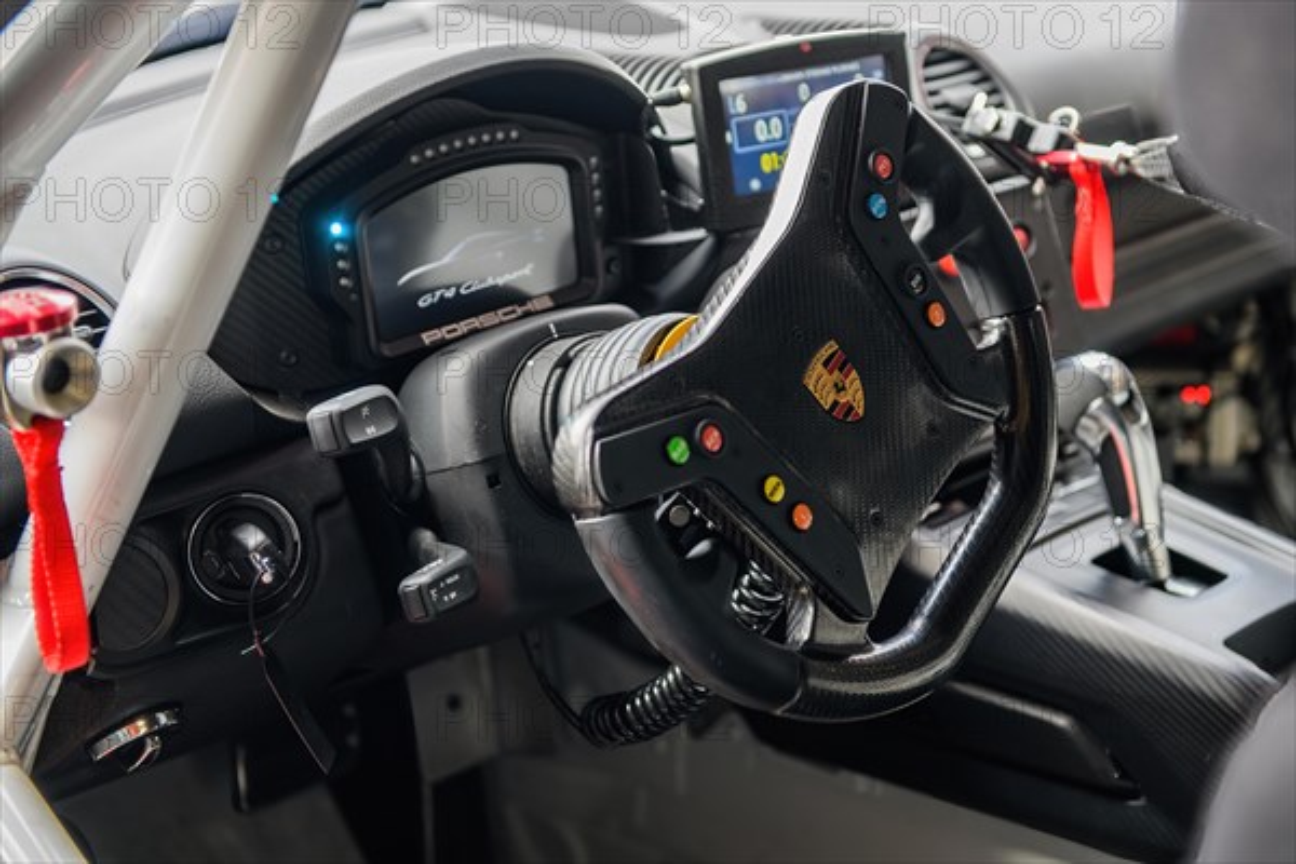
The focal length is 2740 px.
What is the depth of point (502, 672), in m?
2.039
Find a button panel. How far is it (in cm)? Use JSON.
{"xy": [741, 497], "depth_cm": 131.5}
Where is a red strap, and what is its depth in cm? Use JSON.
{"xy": [52, 551], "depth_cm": 124.4}
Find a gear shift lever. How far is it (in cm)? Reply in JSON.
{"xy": [1117, 452], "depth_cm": 175.4}
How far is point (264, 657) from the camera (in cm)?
151.1
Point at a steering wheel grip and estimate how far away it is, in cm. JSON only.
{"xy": [947, 376], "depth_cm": 141.4}
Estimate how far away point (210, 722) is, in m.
1.556
